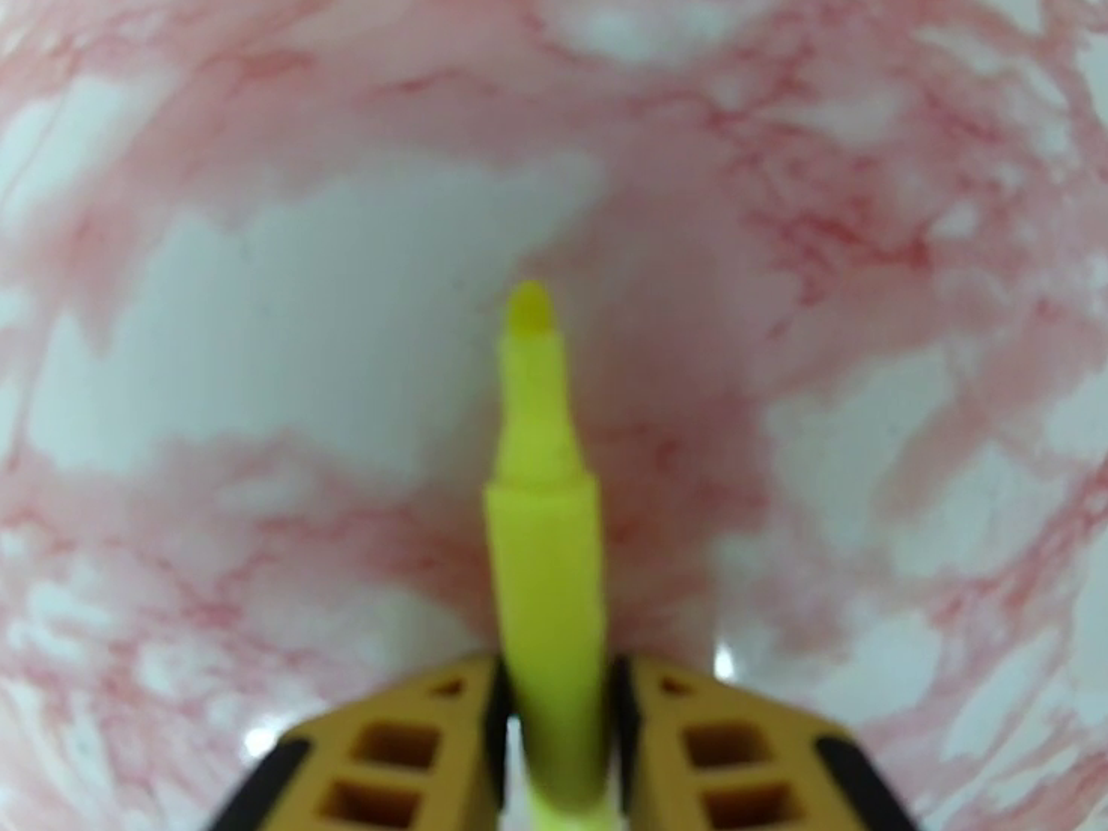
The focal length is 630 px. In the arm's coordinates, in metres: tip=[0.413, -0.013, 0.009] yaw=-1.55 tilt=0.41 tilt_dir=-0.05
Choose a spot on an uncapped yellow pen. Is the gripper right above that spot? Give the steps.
Uncapped yellow pen: at (542, 545)
Going straight down, the gripper lands at: (581, 687)
Offset right in the image ≈ -0.005 m
Offset up in the image ≈ 0.029 m
Image right, in the arm's axes = (cos(yaw), sin(yaw)) = (cos(-1.55), sin(-1.55)) = (0.021, -1.000)
Image up, in the arm's axes = (-sin(yaw), cos(yaw)) = (1.000, 0.021)
Move = offset right × image right + offset up × image up = -0.005 × (0.021, -1.000) + 0.029 × (1.000, 0.021) = (0.029, 0.006) m
New position = tip + move = (0.413, -0.013) + (0.029, 0.006) = (0.442, -0.007) m
Length of the move = √(0.029² + 0.006²) = 0.030 m
Lined up (within 0.02 m)? 0.030 ≥ 0.02, so no
